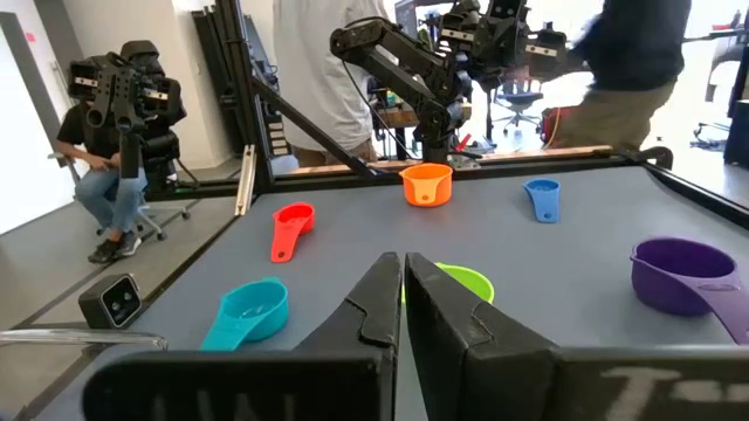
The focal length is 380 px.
The answer for where the blue measuring cup near (248, 321) is vertically in the image relative to the smooth orange cup near (427, 177) is down.
In the photo, the smooth orange cup near (427, 177) appears, relative to the blue measuring cup near (248, 321), more to the right.
To place the smooth orange cup near (427, 177) at the blue handle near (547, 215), the robot would have to move it horizontally to the right in the image.
toward the blue handle, the camera-relative depth direction for the blue measuring cup near (248, 321): farther
